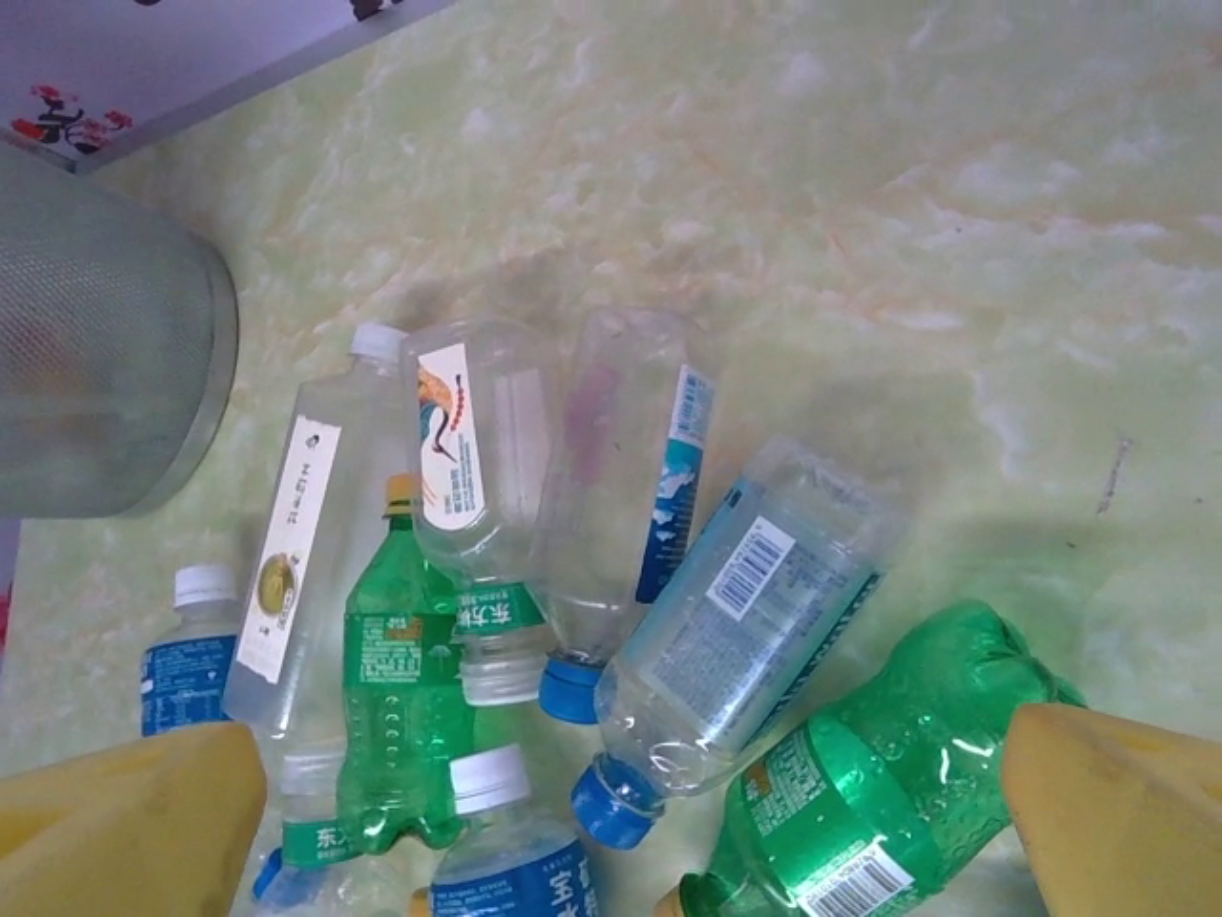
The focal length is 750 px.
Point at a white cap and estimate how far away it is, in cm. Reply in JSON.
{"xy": [489, 778], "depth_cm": 29.6}
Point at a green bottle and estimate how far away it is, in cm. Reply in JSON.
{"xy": [409, 717], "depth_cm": 31.1}
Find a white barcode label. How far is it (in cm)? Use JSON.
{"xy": [766, 545], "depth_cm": 24.3}
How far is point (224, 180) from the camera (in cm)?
52.7
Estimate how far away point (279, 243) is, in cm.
48.5
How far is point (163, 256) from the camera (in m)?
0.46
